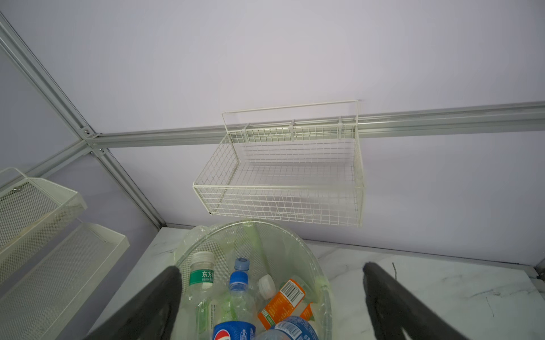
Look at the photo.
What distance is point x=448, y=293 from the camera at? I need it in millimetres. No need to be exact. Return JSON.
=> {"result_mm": 451}
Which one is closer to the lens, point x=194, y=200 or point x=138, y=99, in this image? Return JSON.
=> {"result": "point x=138, y=99"}
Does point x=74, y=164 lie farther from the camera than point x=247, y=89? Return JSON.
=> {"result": true}
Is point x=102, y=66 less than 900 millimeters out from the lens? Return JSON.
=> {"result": true}
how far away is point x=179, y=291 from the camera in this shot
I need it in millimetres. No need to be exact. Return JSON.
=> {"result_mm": 96}
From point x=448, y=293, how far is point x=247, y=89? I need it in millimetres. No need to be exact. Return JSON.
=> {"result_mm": 634}
